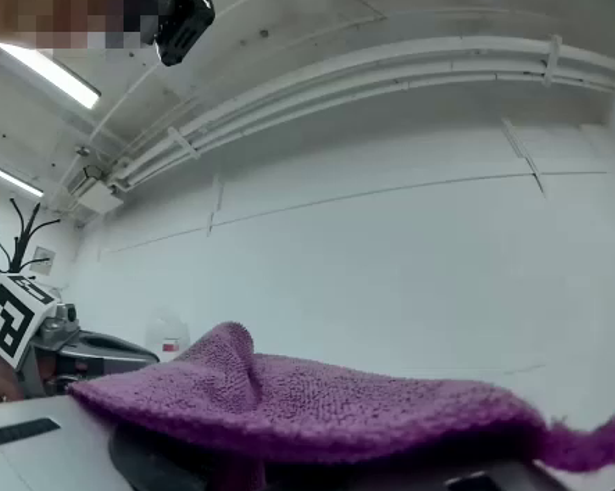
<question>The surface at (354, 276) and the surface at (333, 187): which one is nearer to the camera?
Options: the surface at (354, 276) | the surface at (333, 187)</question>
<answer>the surface at (354, 276)</answer>
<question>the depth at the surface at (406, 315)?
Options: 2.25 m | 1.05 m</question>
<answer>1.05 m</answer>
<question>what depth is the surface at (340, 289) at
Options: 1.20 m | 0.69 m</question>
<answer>1.20 m</answer>
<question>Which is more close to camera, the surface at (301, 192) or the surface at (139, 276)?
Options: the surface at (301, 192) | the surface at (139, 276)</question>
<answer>the surface at (301, 192)</answer>
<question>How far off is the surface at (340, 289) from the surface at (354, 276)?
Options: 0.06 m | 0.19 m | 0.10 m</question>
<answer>0.10 m</answer>
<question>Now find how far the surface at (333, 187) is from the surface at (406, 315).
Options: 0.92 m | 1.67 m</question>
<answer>0.92 m</answer>
